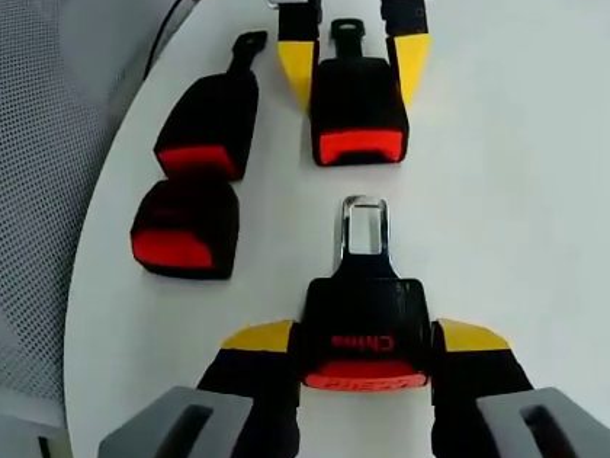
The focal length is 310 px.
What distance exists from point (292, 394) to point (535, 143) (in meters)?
0.205

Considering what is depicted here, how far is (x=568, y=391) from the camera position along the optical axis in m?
0.096

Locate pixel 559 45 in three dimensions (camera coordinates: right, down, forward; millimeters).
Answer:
(271, -195, 200)

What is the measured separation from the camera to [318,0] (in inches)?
5.26

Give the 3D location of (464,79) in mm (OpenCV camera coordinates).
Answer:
(117, -112, 188)

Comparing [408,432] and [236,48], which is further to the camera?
[236,48]

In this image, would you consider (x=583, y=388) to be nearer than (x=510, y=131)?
Yes

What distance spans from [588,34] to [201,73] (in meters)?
0.474

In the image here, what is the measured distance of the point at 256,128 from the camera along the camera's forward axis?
0.186m

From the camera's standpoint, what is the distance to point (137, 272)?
0.153 meters

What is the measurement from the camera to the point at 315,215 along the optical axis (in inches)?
6.12

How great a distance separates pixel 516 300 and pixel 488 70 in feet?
0.604

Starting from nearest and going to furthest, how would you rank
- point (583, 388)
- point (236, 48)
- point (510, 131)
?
1. point (583, 388)
2. point (510, 131)
3. point (236, 48)

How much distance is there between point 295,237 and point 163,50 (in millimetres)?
256

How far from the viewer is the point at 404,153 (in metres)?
0.152

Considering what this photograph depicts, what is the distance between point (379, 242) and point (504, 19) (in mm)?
302

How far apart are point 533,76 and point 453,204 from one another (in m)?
0.169

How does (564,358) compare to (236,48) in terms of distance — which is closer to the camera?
(564,358)

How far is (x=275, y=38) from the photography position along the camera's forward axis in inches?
9.15

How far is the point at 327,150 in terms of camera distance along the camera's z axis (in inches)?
5.93

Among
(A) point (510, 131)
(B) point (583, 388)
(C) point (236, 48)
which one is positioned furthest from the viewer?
(C) point (236, 48)

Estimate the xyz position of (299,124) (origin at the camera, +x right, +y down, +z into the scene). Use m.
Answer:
(-0.004, -0.064, 0.183)

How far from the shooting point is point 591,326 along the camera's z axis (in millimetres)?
106
